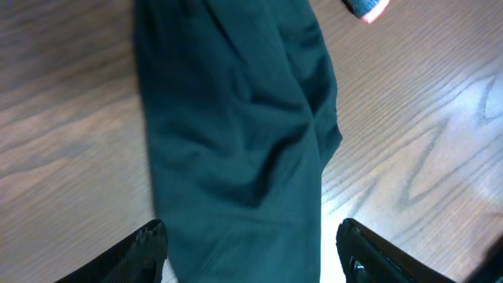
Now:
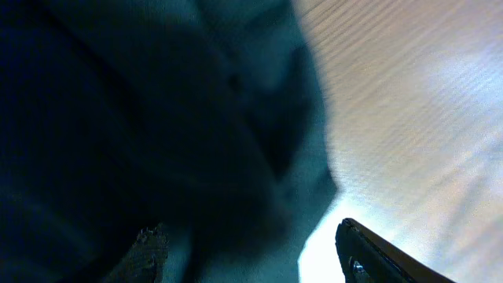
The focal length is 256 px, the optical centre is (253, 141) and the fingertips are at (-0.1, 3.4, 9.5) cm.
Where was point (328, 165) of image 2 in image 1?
[337, 122]
